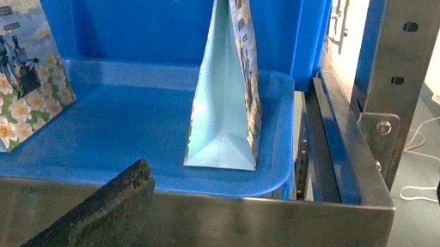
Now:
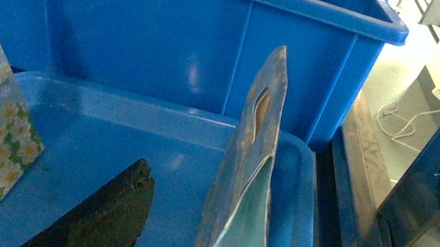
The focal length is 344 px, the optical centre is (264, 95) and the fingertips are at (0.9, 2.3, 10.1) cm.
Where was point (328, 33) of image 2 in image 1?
out of view
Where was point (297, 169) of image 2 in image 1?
[280, 87]
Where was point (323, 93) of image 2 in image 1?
[293, 28]
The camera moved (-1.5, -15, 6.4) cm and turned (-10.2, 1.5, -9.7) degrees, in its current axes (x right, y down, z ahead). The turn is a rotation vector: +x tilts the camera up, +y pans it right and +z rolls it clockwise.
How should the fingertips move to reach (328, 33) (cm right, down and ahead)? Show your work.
Same point in image 1: out of view, so can't triangulate
Depth by eye: about 31.4 cm
Right of the camera = (x - centre x) * depth / focal length = (328 - 264) * 31.4 / 344 = 5.8 cm
Down from the camera = (y - centre y) * depth / focal length = (33 - 95) * 31.4 / 344 = -5.7 cm
Offset = (right, down, depth) - fingertips = (5.8, -5.7, 31.4) - (0.9, 2.3, 10.1) = (4.9, -8.0, 21.3) cm
Between the fingers? no
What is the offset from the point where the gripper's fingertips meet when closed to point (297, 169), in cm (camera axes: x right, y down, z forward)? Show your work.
Same point in image 1: (280, 87)
Lens distortion: small
Without the rotation = (280, 87) rotated by (10.2, -1.5, 9.7) degrees = (278, 27)
Shift in y = 27 - 169 = -142 px
Pixels from centre = 27 - 95 = -68 px
Depth = (focal length * move down - pixels from centre * move ahead) / shift = (344 * (-15) - (-68) * 6.4) / (-142) = (-5160 - (-435.2)) / (-142) = -4724.8 / (-142) = 33.3 cm
Right of the camera = (x - centre x) * depth / focal length = (297 - 264) * 33.3 / 344 = 3.2 cm
Down from the camera = (y - centre y) * depth / focal length = (169 - 95) * 33.3 / 344 = 7.2 cm
Offset = (right, down, depth) - fingertips = (3.2, 7.2, 33.3) - (0.9, 2.3, 10.1) = (2.3, 4.9, 23.2) cm
Between the fingers? no
